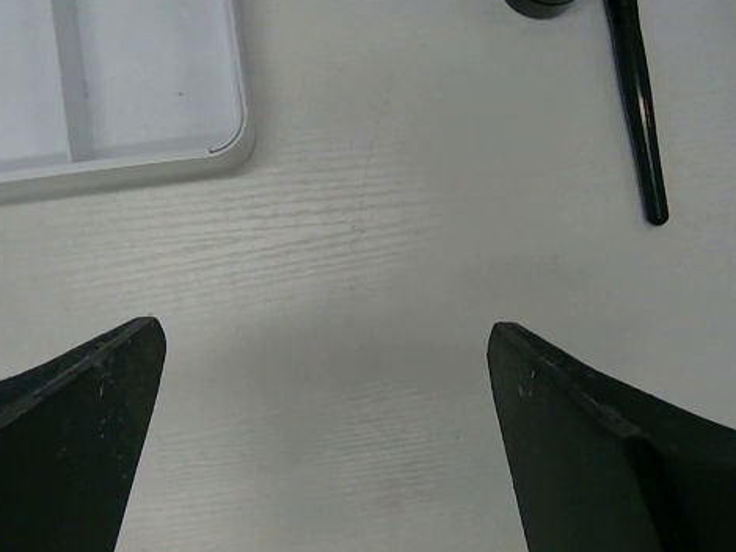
Prompt: what is distance of the spot at 63,188 to the camera
Answer in a sentence.
Response: The distance from the camera to the spot at 63,188 comes out to 0.300 meters.

Prompt: Estimate the distance from the camera to the spot at 644,261. Tell me briefly.
Response: The depth of the spot at 644,261 is 0.328 meters.

Prompt: Can you tell me which is farther away, the spot at 52,123 or the spot at 496,380? Answer in a sentence.
Response: Of the spot at 52,123 and the spot at 496,380, the one farther from the camera is the spot at 52,123.

Prompt: Based on this photo, what's the distance between the spot at 496,380 and the spot at 480,311? Answer in a sentence.
Response: Taking depth into account, the spot at 496,380 and the spot at 480,311 are 0.177 meters apart.

